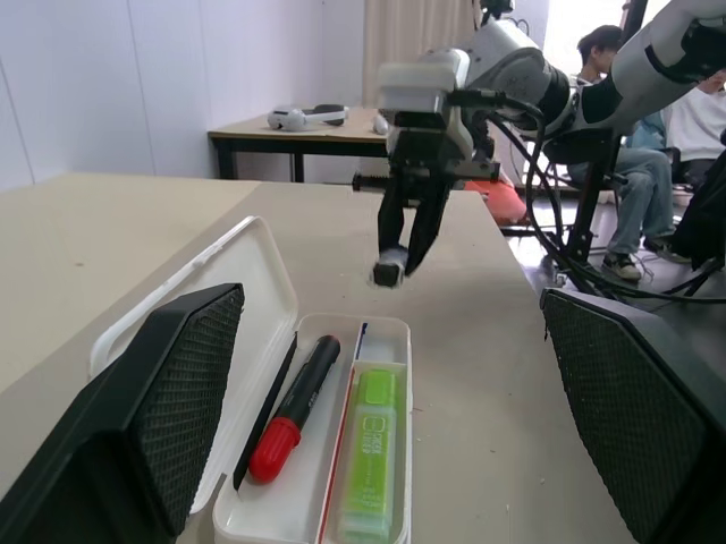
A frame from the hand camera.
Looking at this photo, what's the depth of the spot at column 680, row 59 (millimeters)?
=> 345 millimeters
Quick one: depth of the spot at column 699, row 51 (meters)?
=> 0.336 meters
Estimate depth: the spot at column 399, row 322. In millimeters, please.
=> 361 millimeters
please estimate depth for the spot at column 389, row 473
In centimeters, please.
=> 22.6 centimeters
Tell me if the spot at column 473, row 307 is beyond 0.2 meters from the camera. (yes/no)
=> Yes
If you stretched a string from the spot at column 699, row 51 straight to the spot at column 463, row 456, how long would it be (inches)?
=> 13.8 inches
